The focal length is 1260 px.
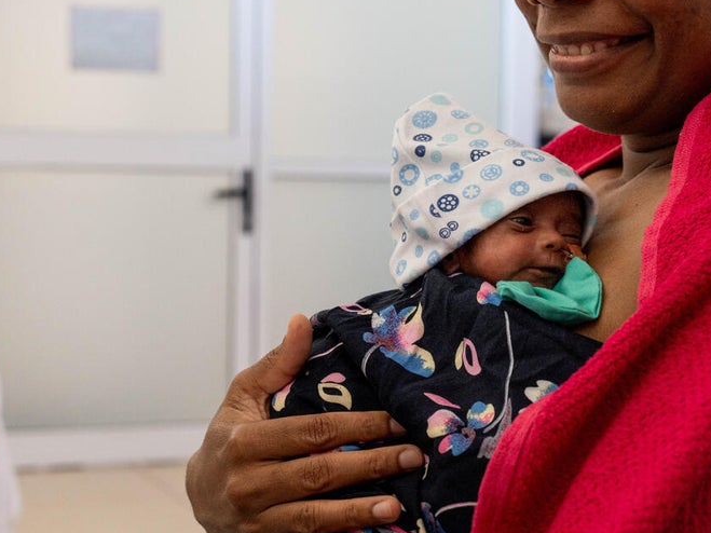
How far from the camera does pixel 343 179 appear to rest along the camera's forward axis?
487 centimetres

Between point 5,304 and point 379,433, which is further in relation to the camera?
point 5,304

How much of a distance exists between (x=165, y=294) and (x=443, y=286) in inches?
152

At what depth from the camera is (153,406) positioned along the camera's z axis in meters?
4.74

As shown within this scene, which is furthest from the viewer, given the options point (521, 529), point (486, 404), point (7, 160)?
point (7, 160)

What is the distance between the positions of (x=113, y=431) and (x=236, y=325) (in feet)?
1.95

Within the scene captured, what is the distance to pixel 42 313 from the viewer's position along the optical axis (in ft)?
15.0

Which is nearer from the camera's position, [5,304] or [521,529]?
[521,529]

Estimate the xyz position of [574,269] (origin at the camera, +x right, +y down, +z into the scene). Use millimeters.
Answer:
(164, 2, 939)

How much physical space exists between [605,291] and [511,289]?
7 cm

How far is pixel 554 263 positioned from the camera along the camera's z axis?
3.21 feet

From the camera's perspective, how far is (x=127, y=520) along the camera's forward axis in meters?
3.72

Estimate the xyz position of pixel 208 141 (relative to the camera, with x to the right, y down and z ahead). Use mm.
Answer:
(-549, -467, 4731)

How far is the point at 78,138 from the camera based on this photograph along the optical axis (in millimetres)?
4574

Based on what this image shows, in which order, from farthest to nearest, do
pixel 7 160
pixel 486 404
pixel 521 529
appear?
pixel 7 160 → pixel 486 404 → pixel 521 529

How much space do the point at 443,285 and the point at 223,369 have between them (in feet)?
12.9

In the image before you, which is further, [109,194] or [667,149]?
[109,194]

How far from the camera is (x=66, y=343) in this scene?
4.62 m

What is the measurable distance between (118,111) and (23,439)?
1.23m

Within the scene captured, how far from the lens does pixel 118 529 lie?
11.9ft

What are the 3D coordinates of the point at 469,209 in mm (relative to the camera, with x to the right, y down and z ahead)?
(93, -46, 1023)

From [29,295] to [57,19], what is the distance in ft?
3.28

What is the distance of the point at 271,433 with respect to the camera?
3.18ft
